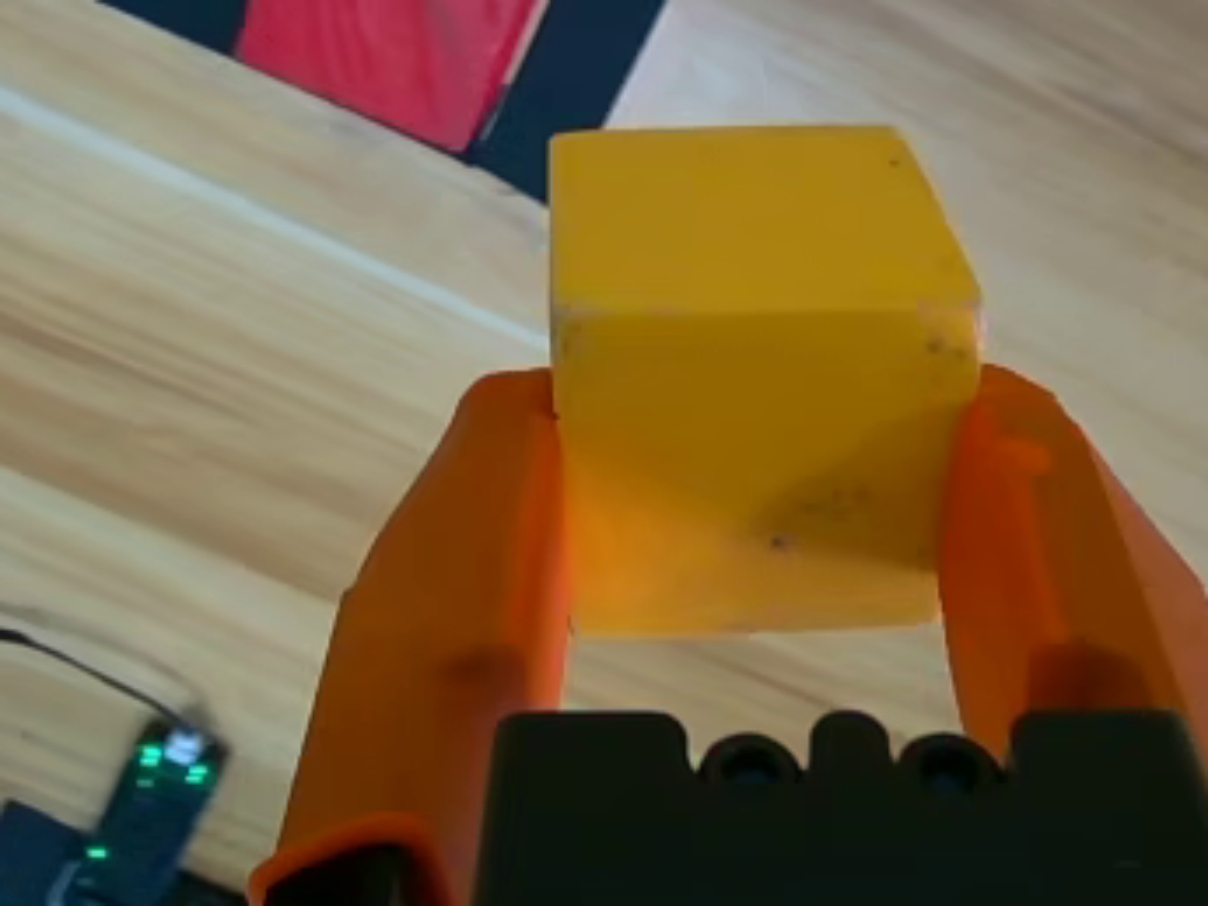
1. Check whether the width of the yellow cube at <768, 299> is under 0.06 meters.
Yes
